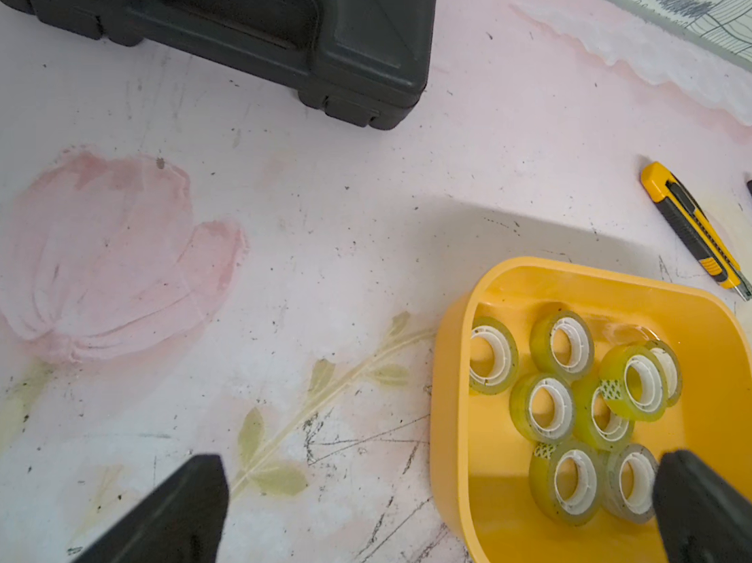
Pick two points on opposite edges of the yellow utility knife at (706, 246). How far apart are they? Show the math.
True size ≈ 15.8 cm
Opposite edges: (648, 166), (746, 300)
Size in the image = √((746 - 648)² + (300 - 166)²) = 166 px
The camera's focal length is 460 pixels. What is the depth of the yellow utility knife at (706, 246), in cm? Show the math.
Distance = focal length × true size / size in the image = 460 × 15.8 / 166 = 43.8 cm
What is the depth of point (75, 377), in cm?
21.9
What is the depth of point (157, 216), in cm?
25.3
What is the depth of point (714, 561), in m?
0.08
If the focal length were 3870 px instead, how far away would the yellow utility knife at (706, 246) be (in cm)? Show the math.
Distance = focal length × true size / size in the image = 3870 × 15.8 / 166 = 368.3 cm
